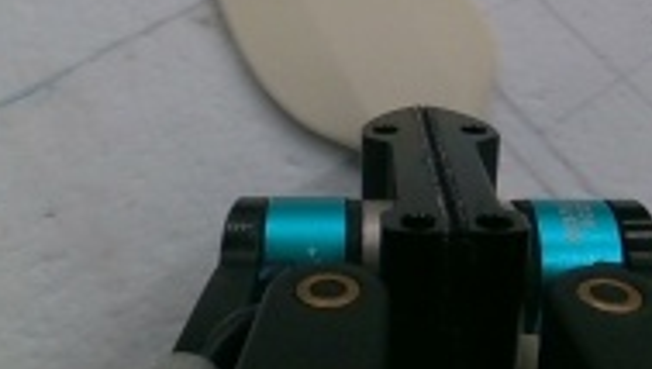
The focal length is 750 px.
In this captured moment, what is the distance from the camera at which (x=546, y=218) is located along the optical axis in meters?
0.08

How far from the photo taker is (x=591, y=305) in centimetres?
6.8

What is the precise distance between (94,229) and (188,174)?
16 millimetres

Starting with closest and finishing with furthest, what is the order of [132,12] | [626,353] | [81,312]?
[626,353]
[81,312]
[132,12]

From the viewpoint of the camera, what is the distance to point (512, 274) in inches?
2.97

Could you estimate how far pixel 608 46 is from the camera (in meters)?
0.13

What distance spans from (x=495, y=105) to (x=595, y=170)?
0.064ft

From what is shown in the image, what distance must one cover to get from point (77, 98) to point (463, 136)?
0.07m

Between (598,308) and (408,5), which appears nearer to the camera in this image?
(598,308)

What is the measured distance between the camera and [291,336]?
0.07 m

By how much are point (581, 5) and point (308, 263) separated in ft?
0.27

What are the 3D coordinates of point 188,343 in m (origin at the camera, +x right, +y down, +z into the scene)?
(-0.013, 0.015, 0.073)

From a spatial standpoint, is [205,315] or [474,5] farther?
[474,5]

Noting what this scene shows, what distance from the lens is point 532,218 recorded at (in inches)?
3.23

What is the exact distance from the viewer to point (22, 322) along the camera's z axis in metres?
0.11

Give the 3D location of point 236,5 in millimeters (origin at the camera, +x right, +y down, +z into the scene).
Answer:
(-16, -32, 133)

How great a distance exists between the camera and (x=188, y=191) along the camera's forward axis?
0.12 metres

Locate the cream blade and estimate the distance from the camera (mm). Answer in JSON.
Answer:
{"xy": [353, 29], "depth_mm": 131}
